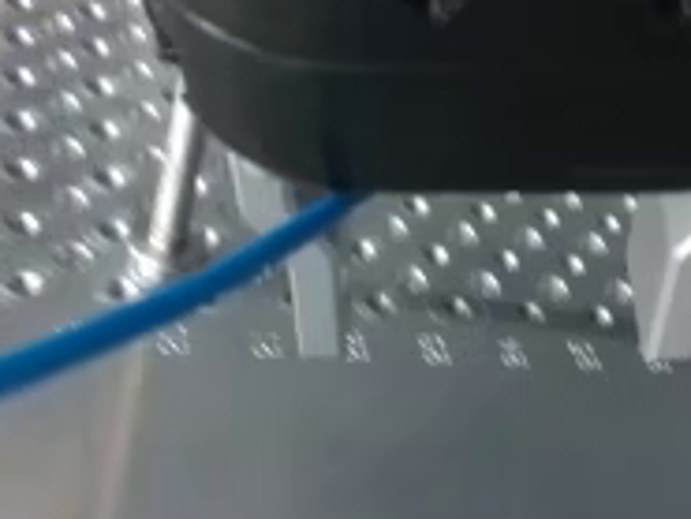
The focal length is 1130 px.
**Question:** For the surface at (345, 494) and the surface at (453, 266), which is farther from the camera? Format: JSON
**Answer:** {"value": "surface at (453, 266)"}

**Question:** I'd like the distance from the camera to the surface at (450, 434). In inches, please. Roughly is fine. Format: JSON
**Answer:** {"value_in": 9}

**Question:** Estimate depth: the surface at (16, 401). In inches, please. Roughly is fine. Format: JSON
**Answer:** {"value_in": 9}

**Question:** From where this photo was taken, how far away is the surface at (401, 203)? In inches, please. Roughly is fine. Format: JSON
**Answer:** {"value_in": 12}

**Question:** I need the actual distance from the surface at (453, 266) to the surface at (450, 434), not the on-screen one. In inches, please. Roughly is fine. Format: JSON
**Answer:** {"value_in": 2}

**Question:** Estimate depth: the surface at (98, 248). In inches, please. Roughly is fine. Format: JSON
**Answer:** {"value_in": 10}

